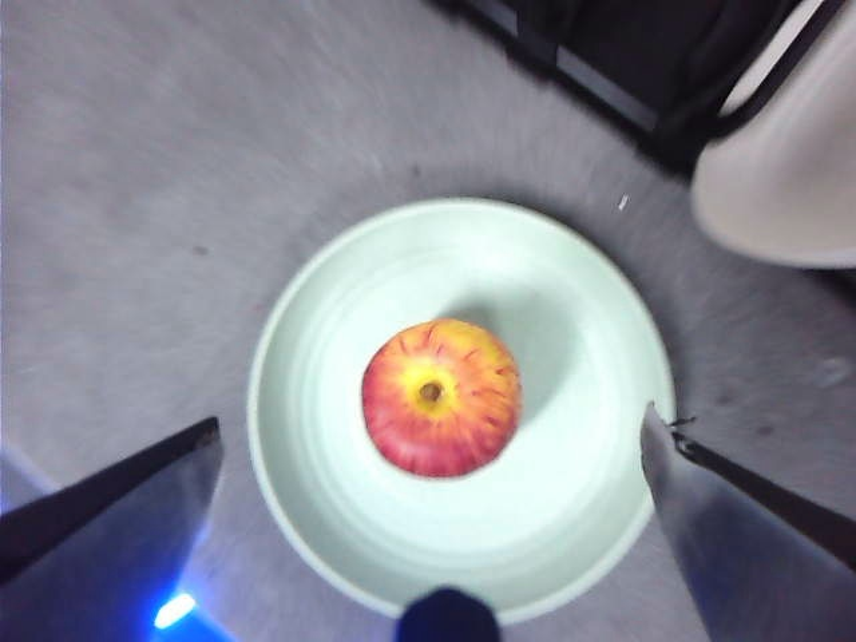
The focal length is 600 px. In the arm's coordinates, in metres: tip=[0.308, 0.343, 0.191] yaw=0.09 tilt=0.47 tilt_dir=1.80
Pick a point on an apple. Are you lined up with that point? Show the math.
Apple: at (442, 384)
Going straight down, the gripper lands at: (455, 410)
Offset right in the image ≈ -0.005 m
Offset up in the image ≈ 0.010 m
Image right, in the arm's axes = (cos(yaw), sin(yaw)) = (cos(0.09), sin(0.09)) = (0.996, 0.090)
Image up, in the arm's axes = (-sin(yaw), cos(yaw)) = (-0.090, 0.996)
Move = offset right × image right + offset up × image up = -0.005 × (0.996, 0.090) + 0.010 × (-0.090, 0.996) = (-0.006, 0.010) m
Target = tip + move = (0.308, 0.343) + (-0.006, 0.010) = (0.302, 0.353) m
Length of the move = √((-0.006)² + 0.010²) = 0.012 m
Lined up (within 0.02 m)? 0.012 < 0.02, so yes
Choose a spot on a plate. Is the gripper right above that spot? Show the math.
Plate: at (524, 531)
Going straight down, the gripper lands at: (455, 410)
Offset right in the image ≈ 0.034 m
Offset up in the image ≈ -0.062 m
Image right, in the arm's axes = (cos(yaw), sin(yaw)) = (cos(0.09), sin(0.09)) = (0.996, 0.090)
Image up, in the arm's axes = (-sin(yaw), cos(yaw)) = (-0.090, 0.996)
Move = offset right × image right + offset up × image up = 0.034 × (0.996, 0.090) + (-0.062) × (-0.090, 0.996) = (0.039, -0.059) m
Target = tip + move = (0.308, 0.343) + (0.039, -0.059) = (0.347, 0.284) m
Length of the move = √(0.039² + (-0.059)²) = 0.071 m
Lined up (within 0.02 m)? 0.071 ≥ 0.02, so no
